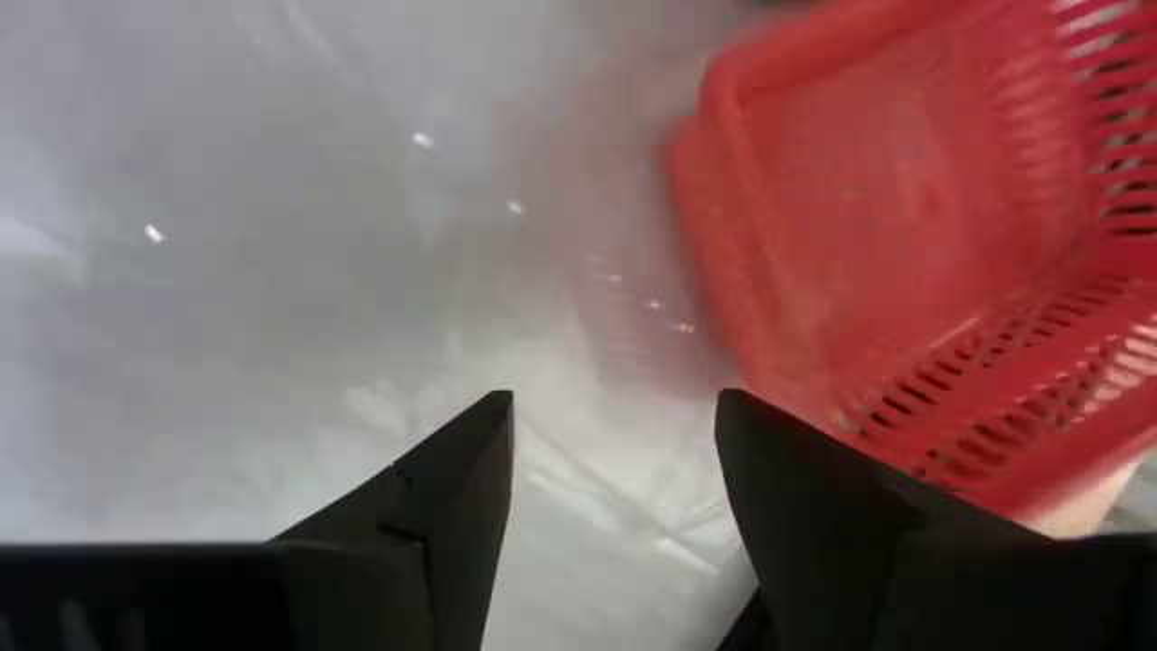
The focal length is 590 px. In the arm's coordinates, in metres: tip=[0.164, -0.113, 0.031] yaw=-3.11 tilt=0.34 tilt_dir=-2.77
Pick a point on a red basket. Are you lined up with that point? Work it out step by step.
Red basket: at (913, 152)
Spot straight below the gripper: (561, 354)
Gap right in the image ≈ 0.117 m
Gap up in the image ≈ 0.051 m
Image right, in the arm's axes = (cos(yaw), sin(yaw)) = (cos(-3.11), sin(-3.11)) = (-1.000, -0.032)
Image up, in the arm's axes = (-sin(yaw), cos(yaw)) = (0.032, -1.000)
Move = gap right · image right + gap up · image up = 0.117 · (-1.000, -0.032) + 0.051 · (0.032, -1.000) = (-0.115, -0.055) m
Goal = tip + move = (0.164, -0.113) + (-0.115, -0.055) = (0.049, -0.168) m
Distance to move = √((-0.115)² + (-0.055)²) = 0.127 m
Lined up (within 0.02 m)? 0.127 ≥ 0.02, so no
